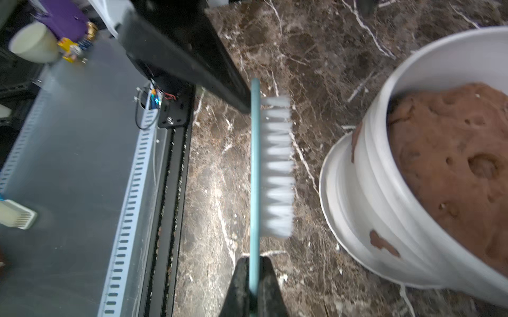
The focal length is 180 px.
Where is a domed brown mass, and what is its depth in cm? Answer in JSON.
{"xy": [447, 128], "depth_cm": 17.8}
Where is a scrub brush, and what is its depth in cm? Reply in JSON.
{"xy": [272, 181], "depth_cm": 8.1}
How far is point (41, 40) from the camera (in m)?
0.544
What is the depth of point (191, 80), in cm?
11.1
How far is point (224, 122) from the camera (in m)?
0.386
